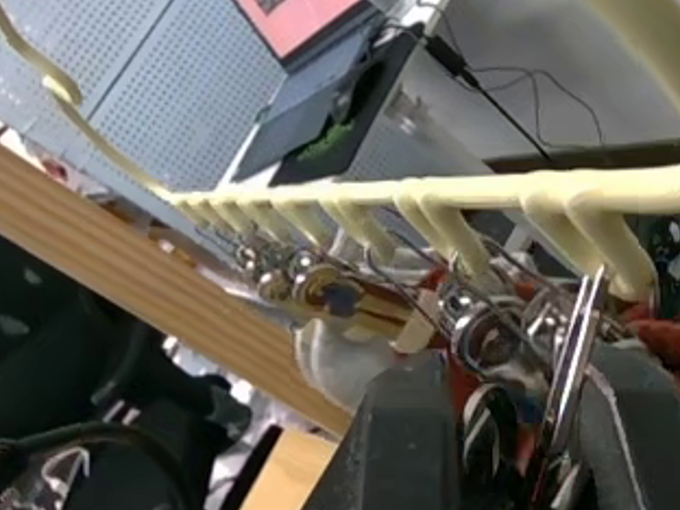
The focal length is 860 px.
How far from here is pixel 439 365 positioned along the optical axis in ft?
0.274

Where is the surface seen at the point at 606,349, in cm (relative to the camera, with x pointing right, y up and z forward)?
(2.7, -1.0, 8.5)

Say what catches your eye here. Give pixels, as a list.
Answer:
- small metal clip (543, 417)

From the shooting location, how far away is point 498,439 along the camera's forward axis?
90mm

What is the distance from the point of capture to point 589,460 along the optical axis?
3.10 inches

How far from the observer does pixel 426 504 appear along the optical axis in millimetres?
67

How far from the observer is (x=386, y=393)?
3.16 inches

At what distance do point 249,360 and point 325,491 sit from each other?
55.7cm

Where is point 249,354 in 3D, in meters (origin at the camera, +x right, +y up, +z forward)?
(-0.063, -0.072, 0.625)

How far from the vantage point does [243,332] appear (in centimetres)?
63.2

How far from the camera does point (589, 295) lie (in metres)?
0.094

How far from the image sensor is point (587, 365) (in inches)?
3.29
